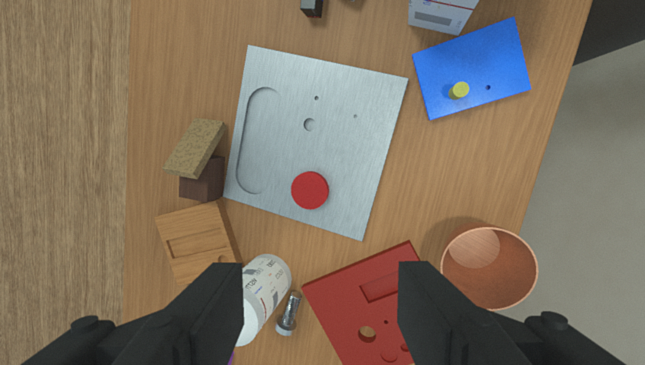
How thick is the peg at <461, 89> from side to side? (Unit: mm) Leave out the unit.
15
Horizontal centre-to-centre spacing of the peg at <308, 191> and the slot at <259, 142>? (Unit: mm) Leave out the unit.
95
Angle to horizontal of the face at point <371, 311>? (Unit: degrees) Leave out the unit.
0
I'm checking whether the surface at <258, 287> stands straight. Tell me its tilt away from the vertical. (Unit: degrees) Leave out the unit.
0
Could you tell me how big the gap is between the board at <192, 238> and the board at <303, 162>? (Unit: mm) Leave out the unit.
7
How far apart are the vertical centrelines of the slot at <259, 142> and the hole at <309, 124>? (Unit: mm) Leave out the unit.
75
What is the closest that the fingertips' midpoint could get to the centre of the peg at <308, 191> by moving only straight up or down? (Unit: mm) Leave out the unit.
94
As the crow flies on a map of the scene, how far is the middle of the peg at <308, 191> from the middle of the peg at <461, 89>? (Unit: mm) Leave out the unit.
207
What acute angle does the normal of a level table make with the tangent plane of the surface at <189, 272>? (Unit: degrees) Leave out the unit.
90
